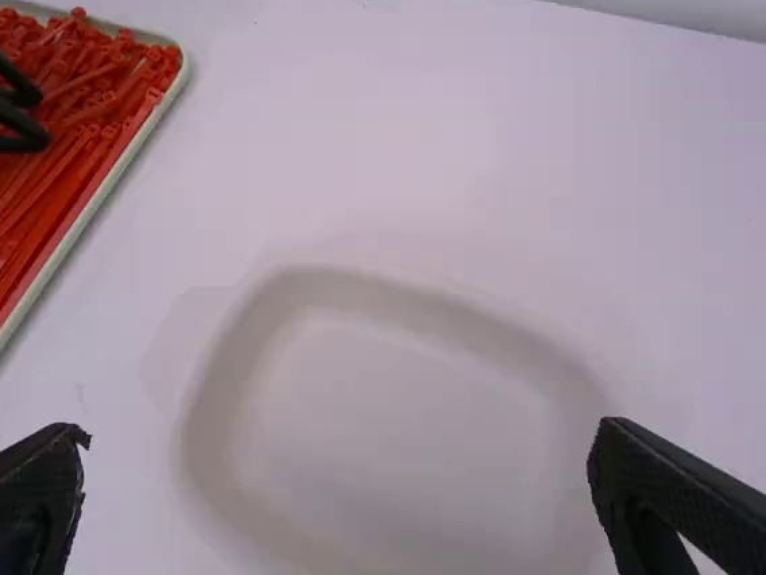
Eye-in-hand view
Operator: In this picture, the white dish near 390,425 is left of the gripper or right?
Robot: right
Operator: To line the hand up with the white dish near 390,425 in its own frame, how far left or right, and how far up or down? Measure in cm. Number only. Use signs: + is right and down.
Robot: [3, 12]
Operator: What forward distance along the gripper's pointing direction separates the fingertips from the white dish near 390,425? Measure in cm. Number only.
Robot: 13
